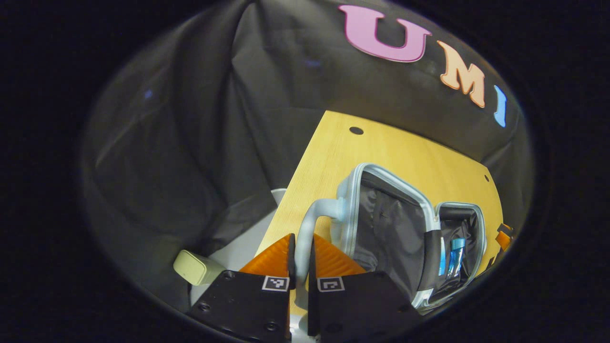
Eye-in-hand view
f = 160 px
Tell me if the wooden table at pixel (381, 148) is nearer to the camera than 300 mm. No
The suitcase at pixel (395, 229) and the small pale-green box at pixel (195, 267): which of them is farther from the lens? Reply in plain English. That would be the small pale-green box.
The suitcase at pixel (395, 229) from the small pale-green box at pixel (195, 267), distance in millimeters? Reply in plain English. Somewhere around 801 mm.
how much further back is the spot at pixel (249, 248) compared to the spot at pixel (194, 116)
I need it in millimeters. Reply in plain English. 406 mm.
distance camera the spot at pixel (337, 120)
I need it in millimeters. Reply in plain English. 545 mm or so.
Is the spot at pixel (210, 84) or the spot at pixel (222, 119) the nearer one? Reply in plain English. The spot at pixel (210, 84), it seems.
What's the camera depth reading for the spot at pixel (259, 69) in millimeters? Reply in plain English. Looks like 422 mm.
